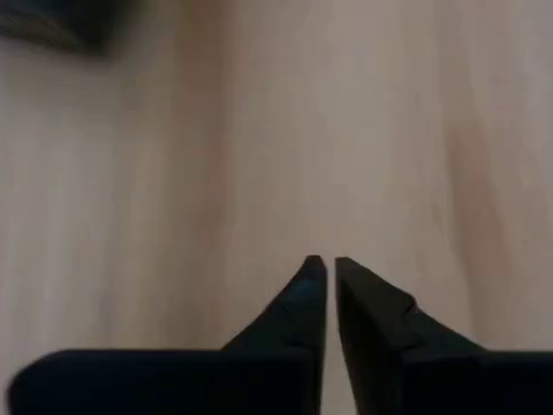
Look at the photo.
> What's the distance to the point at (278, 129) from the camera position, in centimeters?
I'd estimate 19.1 cm.
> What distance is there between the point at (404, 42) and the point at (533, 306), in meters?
Around 0.152 m, point to point.
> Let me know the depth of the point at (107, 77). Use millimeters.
Looks like 200 mm.
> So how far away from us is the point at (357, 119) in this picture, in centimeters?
Around 19.1 cm.
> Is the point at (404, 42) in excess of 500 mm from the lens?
No.
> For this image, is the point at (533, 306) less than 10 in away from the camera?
Yes.
